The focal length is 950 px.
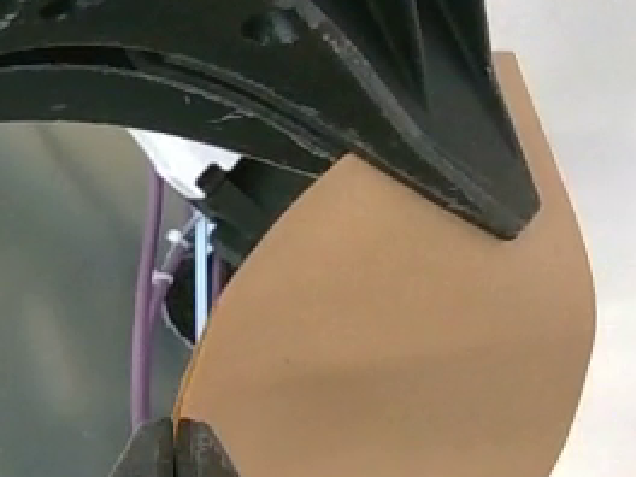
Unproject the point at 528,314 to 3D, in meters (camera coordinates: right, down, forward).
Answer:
(0.040, 0.015, 0.190)

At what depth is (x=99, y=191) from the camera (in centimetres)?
61.7

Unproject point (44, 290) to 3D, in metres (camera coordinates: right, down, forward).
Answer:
(-0.178, 0.033, 0.598)

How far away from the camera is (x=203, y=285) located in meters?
0.566

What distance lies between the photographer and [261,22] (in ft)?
0.431

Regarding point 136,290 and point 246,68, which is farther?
point 136,290

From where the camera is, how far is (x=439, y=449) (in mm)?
181

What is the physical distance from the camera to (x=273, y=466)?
15.9 centimetres

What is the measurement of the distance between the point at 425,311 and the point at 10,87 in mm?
85

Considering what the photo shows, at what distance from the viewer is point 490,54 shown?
0.182 meters

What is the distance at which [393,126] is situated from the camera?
0.157 meters

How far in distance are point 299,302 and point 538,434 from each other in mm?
64

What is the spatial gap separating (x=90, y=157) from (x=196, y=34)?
0.522 metres

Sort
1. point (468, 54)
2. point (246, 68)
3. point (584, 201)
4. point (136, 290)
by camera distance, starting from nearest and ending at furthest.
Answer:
point (246, 68) < point (468, 54) < point (584, 201) < point (136, 290)

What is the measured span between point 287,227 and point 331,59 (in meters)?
0.032

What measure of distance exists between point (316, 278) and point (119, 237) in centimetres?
45.2

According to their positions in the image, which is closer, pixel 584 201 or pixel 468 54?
pixel 468 54

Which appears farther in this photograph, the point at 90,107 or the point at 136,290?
the point at 136,290

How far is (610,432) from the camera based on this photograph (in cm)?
46.8

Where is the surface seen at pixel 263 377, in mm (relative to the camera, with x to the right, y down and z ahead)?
(-9, 23, 157)

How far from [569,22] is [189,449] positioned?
1.621 feet

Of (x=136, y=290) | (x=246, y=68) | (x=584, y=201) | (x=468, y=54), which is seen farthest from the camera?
(x=136, y=290)

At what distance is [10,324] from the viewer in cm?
59.5
